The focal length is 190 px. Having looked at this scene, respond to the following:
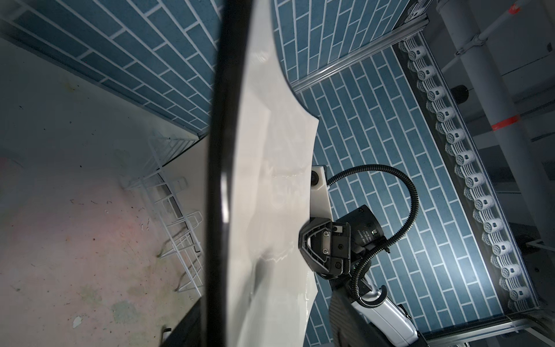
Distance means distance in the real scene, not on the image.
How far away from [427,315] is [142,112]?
1.160 meters

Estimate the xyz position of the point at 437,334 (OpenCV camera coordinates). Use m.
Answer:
(0.628, 0.504, 0.723)

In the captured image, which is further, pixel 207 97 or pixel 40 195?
pixel 207 97

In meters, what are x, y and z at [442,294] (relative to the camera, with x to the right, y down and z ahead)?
(0.646, 0.363, 0.725)

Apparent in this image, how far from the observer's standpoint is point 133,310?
32.7cm

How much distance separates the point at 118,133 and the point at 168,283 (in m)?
0.323

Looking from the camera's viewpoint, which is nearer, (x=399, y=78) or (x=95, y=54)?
(x=95, y=54)

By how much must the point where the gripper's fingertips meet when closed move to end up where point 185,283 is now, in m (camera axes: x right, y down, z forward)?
(-0.197, 0.153, 0.362)

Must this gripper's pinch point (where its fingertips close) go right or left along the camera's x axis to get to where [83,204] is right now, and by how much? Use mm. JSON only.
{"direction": "left", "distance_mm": 300}

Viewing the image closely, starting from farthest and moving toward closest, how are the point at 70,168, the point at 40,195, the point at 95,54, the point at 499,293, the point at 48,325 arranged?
the point at 499,293 → the point at 95,54 → the point at 70,168 → the point at 40,195 → the point at 48,325

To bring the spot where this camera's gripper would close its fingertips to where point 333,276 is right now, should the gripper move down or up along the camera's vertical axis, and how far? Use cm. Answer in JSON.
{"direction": "down", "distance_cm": 4.8}

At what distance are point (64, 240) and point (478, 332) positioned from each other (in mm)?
1182

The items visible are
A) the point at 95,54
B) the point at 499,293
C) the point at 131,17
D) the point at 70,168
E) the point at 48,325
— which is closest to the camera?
the point at 48,325

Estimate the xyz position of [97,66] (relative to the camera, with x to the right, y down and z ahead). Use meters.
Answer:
(-0.364, -0.244, 0.412)

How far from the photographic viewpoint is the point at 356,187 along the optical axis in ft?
2.505

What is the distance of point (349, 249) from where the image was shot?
0.798 feet

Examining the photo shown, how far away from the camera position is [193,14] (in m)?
0.389

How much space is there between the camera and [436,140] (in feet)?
2.335

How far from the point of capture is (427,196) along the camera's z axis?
721 mm

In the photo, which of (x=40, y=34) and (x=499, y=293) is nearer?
(x=40, y=34)

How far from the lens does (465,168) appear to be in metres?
0.696

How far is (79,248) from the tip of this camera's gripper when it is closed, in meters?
0.342

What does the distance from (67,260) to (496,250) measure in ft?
3.843

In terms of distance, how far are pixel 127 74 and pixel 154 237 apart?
36.1cm

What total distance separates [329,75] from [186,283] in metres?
0.818

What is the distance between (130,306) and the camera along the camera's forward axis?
12.82 inches

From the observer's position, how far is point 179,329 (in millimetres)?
74
